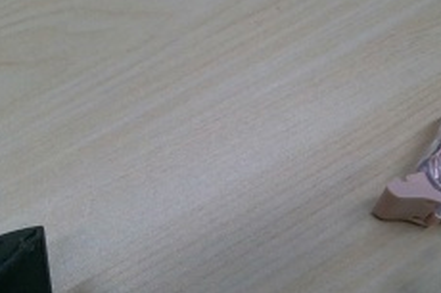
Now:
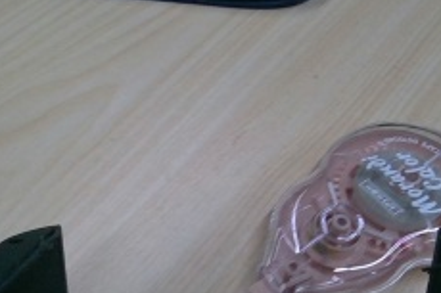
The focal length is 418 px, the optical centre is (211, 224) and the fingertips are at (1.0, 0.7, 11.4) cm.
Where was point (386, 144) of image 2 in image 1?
out of view
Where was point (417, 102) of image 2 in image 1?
out of view
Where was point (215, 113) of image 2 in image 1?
[397, 9]
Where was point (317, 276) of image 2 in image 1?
out of view
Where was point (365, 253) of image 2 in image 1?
out of view
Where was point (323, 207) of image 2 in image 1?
out of view
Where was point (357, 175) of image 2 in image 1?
out of view
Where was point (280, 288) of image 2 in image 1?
out of view
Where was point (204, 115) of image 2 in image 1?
[384, 8]
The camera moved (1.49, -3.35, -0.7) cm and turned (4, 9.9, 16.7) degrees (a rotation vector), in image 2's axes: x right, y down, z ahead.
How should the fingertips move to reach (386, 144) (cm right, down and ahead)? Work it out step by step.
In image 1: out of view, so can't triangulate
Depth by eye ~ 14.2 cm
Right of the camera = (x - centre x) * depth / focal length = (386 - 211) * 14.2 / 418 = 5.9 cm
Down from the camera = (y - centre y) * depth / focal length = (144 - 224) * 14.2 / 418 = -2.7 cm
From the fingertips = (right, down, depth) - fingertips = (5.9, -2.7, 14.2) - (1.0, 0.7, 11.4) = (4.9, -3.4, 2.8) cm
Between the fingers? no
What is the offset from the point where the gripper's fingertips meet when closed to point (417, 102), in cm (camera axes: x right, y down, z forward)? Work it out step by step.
In image 1: out of view, so can't triangulate
Depth by eye ~ 16.8 cm
Right of the camera = (x - centre x) * depth / focal length = (417 - 211) * 16.8 / 418 = 8.3 cm
Down from the camera = (y - centre y) * depth / focal length = (102 - 224) * 16.8 / 418 = -4.9 cm
From the fingertips = (right, down, depth) - fingertips = (8.3, -4.9, 16.8) - (1.0, 0.7, 11.4) = (7.3, -5.6, 5.4) cm
Between the fingers? no
